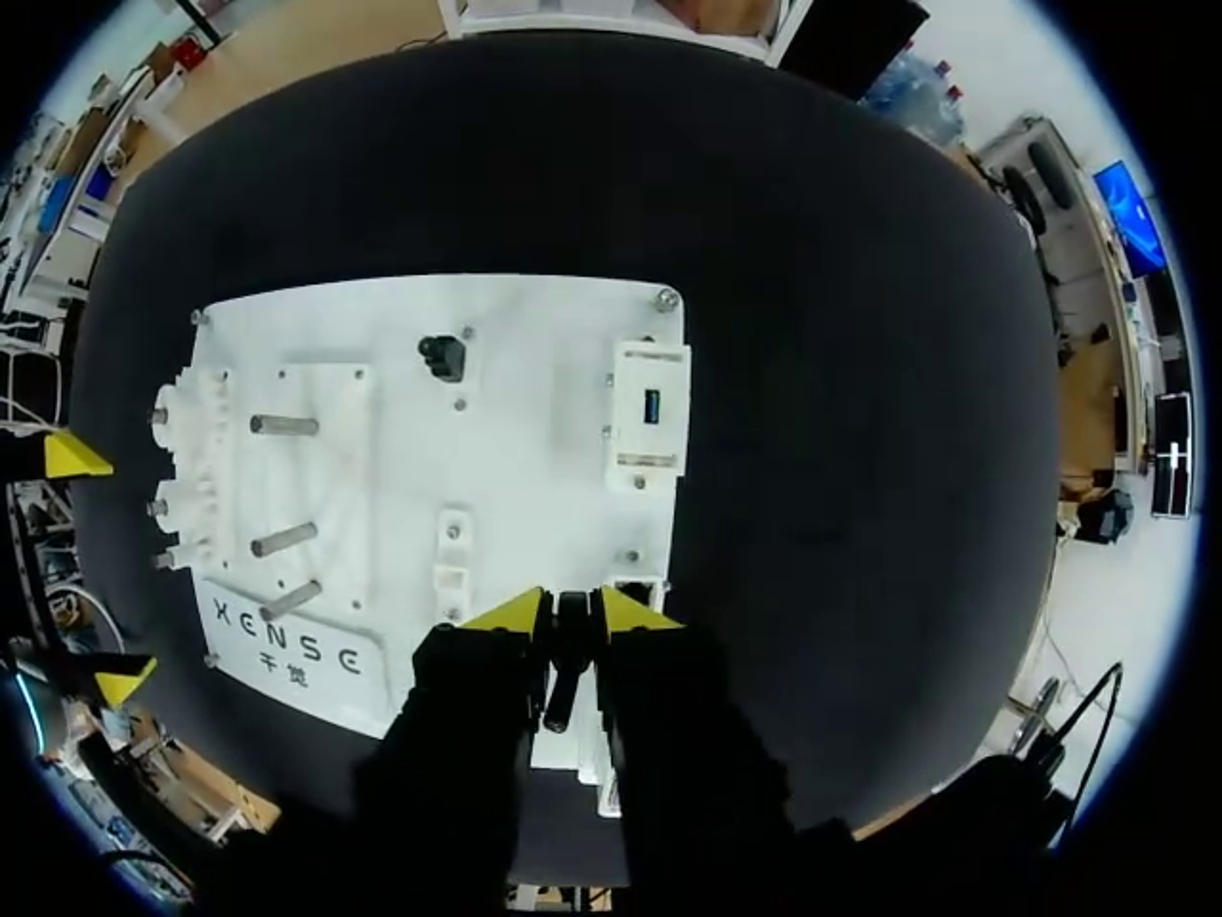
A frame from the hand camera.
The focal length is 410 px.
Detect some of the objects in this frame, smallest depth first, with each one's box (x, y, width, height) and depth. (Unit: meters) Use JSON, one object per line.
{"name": "metal peg", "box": [250, 415, 69, 21], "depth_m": 0.118}
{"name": "metal peg", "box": [250, 522, 67, 36], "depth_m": 0.133}
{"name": "metal peg", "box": [260, 581, 63, 40], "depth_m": 0.141}
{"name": "white assembly board", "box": [158, 275, 531, 462], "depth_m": 0.164}

